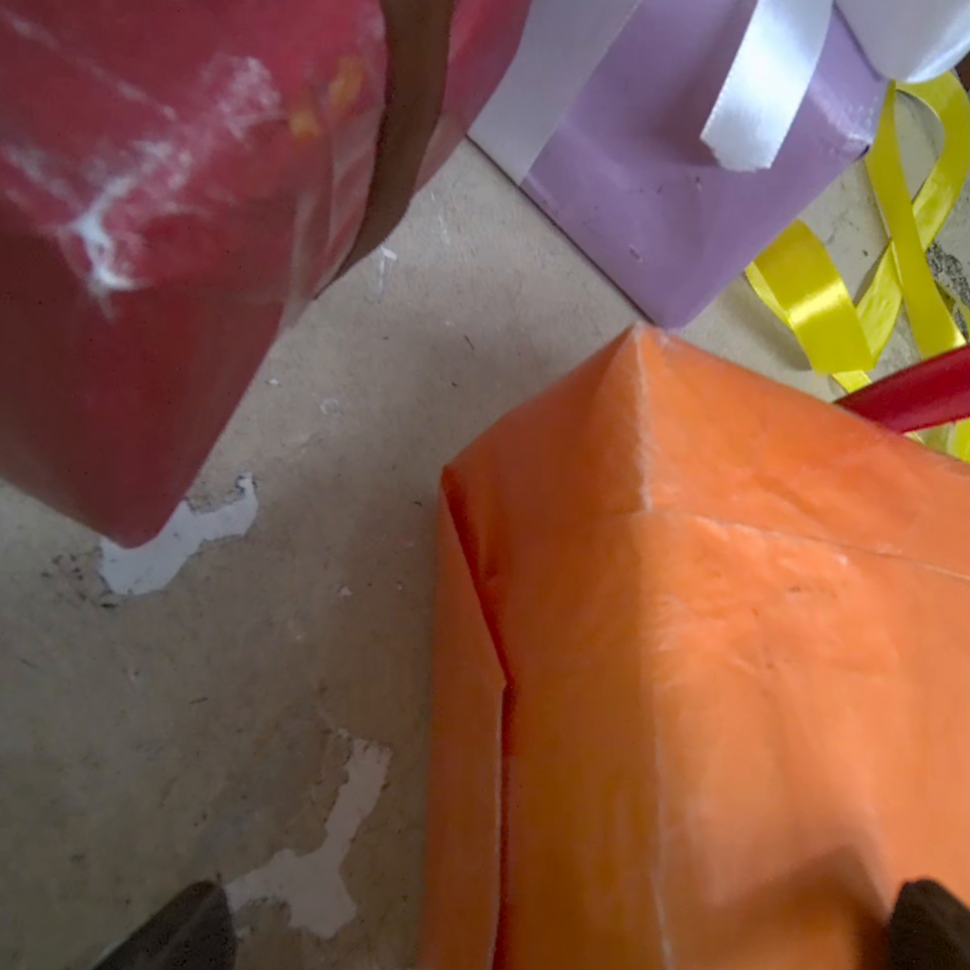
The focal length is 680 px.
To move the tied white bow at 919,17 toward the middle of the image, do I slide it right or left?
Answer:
Left
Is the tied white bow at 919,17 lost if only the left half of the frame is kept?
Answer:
Yes
